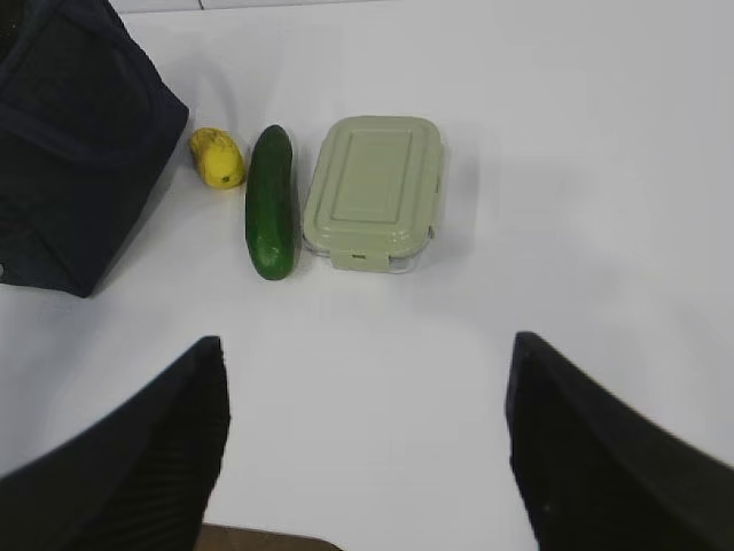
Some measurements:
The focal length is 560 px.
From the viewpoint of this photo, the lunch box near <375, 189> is 43.9 cm away.
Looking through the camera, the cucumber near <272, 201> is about 47.3 cm away.
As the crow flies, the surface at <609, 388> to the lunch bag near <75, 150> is 42.8 cm.
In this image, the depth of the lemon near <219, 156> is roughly 51.1 cm.
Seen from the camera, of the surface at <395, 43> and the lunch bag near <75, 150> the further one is the surface at <395, 43>.
